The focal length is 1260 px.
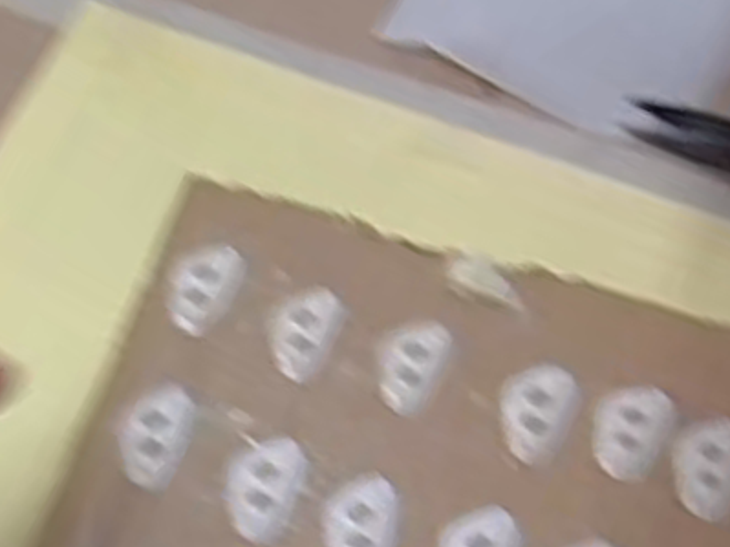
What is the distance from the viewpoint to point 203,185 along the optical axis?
0.355 m

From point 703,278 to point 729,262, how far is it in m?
0.011

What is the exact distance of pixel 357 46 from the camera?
387 millimetres

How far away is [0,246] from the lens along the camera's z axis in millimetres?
346

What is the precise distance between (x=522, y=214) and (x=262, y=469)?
4.11 inches

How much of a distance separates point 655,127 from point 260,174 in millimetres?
119

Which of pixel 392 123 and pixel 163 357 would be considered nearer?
pixel 163 357

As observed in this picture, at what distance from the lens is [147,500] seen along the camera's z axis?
31.6 cm

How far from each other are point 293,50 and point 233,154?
0.046m

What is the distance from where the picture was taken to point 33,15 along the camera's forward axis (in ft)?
1.253

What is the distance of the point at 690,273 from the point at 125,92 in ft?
0.562

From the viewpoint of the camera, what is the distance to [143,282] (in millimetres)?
342

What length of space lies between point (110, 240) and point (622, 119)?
15.5 cm

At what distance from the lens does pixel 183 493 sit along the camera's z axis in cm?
31.8

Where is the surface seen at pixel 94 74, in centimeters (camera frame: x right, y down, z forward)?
(-8.3, -6.1, 37.5)

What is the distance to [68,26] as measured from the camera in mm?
382

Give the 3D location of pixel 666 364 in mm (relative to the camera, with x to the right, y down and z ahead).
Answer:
(79, 23, 341)

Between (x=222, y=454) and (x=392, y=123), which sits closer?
(x=222, y=454)

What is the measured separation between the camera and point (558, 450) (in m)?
0.327

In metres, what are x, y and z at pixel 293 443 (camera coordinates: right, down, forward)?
(-0.019, 0.042, 0.324)
